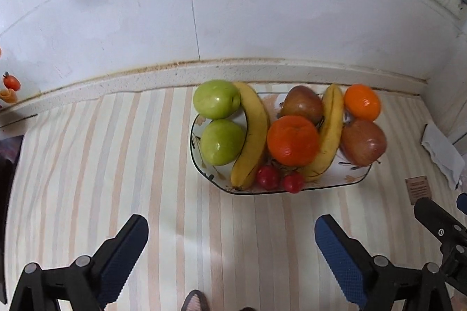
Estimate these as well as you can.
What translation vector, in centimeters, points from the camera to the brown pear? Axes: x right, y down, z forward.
9.1, -7.0, 25.9

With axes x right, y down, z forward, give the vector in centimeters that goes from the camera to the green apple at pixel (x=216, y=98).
-1.8, -7.0, 25.4

